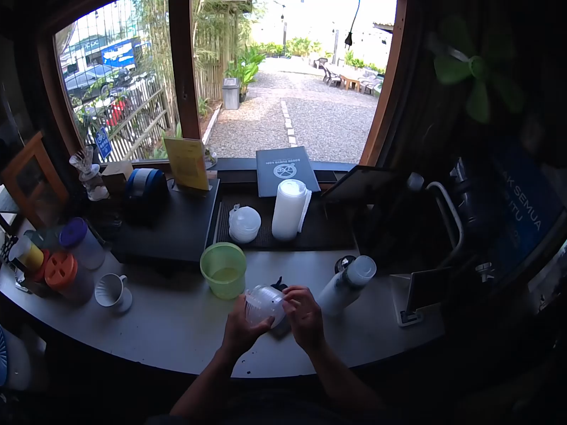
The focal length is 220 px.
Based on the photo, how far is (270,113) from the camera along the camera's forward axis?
4.00 m

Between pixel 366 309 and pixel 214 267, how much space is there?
1.663 ft

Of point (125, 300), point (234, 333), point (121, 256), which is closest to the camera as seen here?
point (234, 333)

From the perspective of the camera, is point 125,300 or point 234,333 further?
point 125,300

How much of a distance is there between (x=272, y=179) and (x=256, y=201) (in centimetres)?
12.9

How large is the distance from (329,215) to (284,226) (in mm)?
223

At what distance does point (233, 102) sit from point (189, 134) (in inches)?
145.54

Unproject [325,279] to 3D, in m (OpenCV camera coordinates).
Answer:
(0.148, 0.229, 0.715)

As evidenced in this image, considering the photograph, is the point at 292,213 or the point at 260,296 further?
the point at 292,213

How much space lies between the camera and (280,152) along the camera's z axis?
1.02m

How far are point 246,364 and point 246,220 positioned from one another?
43.0 centimetres

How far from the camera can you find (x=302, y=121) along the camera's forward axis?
400.3 cm

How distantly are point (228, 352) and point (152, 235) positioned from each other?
50.0 centimetres

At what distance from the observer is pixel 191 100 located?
66.8cm

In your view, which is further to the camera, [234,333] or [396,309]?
[396,309]

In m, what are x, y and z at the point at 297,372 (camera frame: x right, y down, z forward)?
(0.051, 0.437, 0.480)

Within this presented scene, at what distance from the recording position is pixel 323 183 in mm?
920

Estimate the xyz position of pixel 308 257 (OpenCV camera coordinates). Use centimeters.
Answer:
(10.4, 18.3, 87.7)

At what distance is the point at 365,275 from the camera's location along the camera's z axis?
446 mm

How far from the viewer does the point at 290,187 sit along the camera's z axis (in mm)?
656

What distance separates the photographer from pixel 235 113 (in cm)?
397.1

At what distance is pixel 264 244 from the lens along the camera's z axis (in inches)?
31.35

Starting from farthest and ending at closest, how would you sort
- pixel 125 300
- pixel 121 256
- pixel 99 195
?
pixel 99 195, pixel 121 256, pixel 125 300
